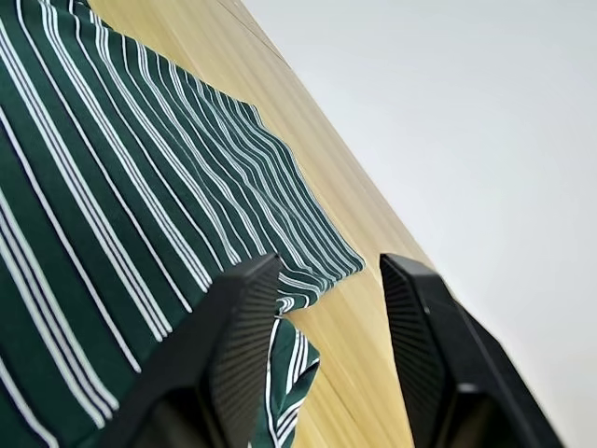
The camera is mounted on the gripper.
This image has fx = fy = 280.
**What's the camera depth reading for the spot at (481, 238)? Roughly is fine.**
That's 25 in.

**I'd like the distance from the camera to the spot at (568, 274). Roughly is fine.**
Estimated at 23 in.

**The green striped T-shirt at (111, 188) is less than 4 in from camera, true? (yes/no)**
no

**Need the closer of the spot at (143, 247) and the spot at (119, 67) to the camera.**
The spot at (143, 247) is closer to the camera.

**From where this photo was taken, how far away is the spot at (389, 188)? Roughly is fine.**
Estimated at 27 in.

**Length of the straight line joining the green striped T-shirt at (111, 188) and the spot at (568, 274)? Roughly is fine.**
approx 31 in

